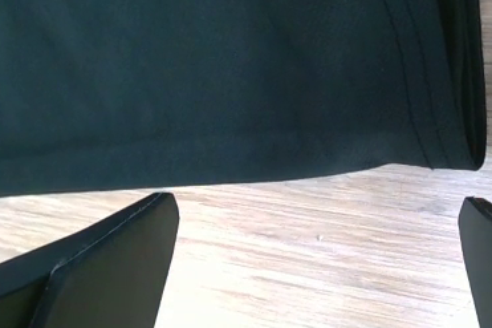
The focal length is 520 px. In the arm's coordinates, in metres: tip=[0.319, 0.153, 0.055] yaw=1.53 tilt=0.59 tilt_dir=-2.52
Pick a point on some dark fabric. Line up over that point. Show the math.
Dark fabric: at (170, 4)
Where the gripper would land: (355, 155)
Error right in the picture ≈ -0.072 m
Error up in the picture ≈ 0.046 m
Picture right, in the arm's axes = (cos(yaw), sin(yaw)) = (cos(1.53), sin(1.53)) = (0.041, 0.999)
Picture up, in the arm's axes = (-sin(yaw), cos(yaw)) = (-0.999, 0.041)
Move = error right * picture right + error up * picture up = -0.072 * (0.041, 0.999) + 0.046 * (-0.999, 0.041) = (-0.049, -0.070) m
New position = tip + move = (0.319, 0.153) + (-0.049, -0.070) = (0.270, 0.083) m
Distance to move = sqrt((-0.049)^2 + (-0.070)^2) = 0.085 m
Already lined up (within 0.02 m)? 0.085 >= 0.02, so no
